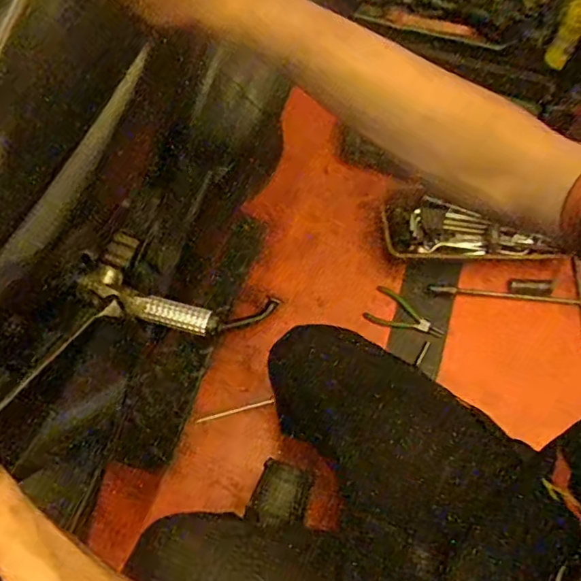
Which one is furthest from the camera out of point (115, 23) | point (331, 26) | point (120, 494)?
point (120, 494)

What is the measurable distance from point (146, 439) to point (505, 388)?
621mm

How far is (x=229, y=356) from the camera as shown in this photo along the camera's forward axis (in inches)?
36.50

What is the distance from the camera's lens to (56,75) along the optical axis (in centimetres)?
39.7

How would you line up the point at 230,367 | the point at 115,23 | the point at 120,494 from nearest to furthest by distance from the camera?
the point at 115,23, the point at 120,494, the point at 230,367

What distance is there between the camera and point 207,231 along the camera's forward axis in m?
0.910

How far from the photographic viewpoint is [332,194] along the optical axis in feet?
3.129

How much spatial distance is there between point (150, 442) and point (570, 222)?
0.715 m

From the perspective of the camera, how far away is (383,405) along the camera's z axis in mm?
655

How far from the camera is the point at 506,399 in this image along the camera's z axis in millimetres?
944

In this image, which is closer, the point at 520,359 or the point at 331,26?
the point at 331,26

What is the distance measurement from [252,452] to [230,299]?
0.258 meters

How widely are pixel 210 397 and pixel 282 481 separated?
31.4 cm

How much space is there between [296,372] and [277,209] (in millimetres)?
338

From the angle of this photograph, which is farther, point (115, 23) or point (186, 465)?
point (186, 465)

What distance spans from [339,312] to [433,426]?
365 mm

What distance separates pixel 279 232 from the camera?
3.149 ft

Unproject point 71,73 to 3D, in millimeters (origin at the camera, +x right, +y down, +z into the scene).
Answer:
(-164, -162, 402)

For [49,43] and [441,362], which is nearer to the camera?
[49,43]

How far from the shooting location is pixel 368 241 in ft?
3.207

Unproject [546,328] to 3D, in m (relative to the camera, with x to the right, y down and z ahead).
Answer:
(0.457, 0.067, 0.957)

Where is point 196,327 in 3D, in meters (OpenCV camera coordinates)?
(-0.089, 0.035, 0.506)

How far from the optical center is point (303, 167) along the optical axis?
94.6cm
